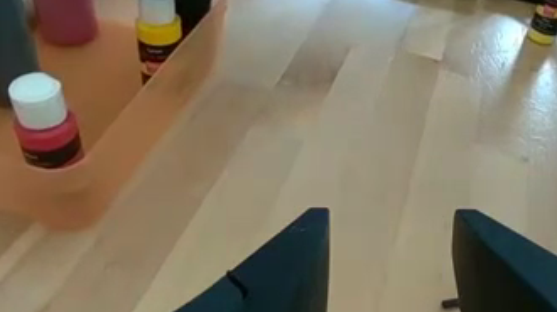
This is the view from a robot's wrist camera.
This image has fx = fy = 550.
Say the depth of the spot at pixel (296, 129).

46.5 centimetres.

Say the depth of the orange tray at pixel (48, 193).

35.0 centimetres.

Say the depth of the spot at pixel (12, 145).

43.1 centimetres.

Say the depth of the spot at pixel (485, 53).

57.0 centimetres.

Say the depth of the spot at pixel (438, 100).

50.5 centimetres.

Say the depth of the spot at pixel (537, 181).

43.7 centimetres.

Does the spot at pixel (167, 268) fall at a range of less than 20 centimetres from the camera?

No.

